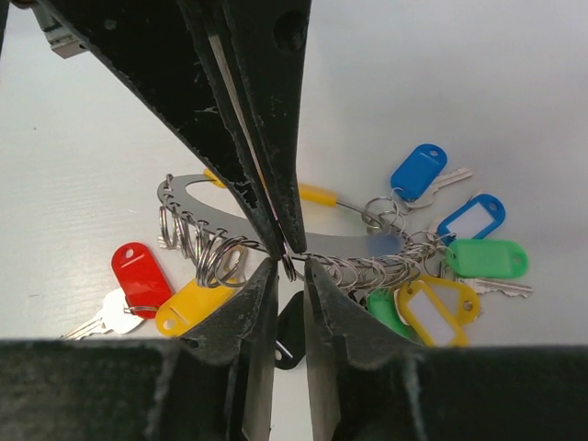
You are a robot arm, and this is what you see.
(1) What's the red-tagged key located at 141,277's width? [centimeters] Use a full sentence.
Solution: The real-world width of the red-tagged key located at 141,277 is close to 2.2 cm.
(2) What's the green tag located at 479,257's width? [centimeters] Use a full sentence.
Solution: The real-world width of the green tag located at 479,257 is close to 2.2 cm.
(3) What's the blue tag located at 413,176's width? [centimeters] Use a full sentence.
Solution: The real-world width of the blue tag located at 413,176 is close to 2.1 cm.
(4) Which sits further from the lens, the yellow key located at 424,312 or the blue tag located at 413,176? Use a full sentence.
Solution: Between the blue tag located at 413,176 and the yellow key located at 424,312, the more distant from the lens is the blue tag.
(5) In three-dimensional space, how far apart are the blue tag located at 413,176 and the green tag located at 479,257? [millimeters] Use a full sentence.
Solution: The real-world distance between the blue tag located at 413,176 and the green tag located at 479,257 is approximately 62 mm.
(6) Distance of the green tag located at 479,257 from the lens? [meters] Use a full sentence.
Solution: Along the camera's viewing axis, the green tag located at 479,257 is 0.224 m out.
